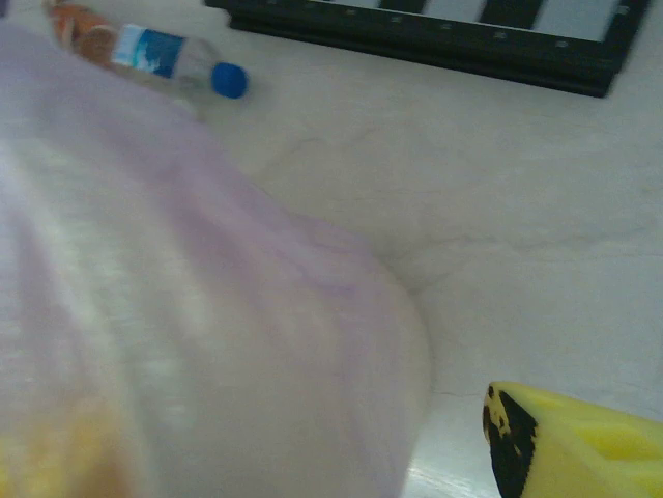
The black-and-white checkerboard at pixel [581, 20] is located 30 centimeters from the end effector's fingertips.
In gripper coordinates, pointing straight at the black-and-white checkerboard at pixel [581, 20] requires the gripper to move up.
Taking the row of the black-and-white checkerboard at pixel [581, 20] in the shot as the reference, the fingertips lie below it.
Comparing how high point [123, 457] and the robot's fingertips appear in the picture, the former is lower.
